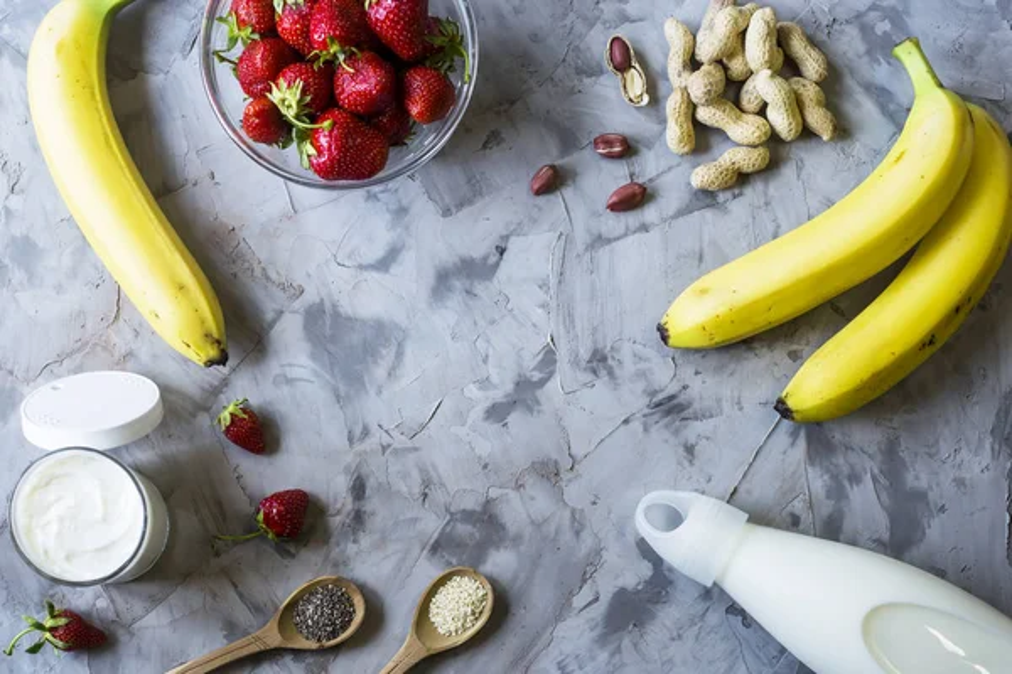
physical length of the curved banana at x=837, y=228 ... 17 cm
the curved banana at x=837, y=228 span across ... 4 cm
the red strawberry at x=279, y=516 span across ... 2 cm
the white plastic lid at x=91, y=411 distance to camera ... 74 cm
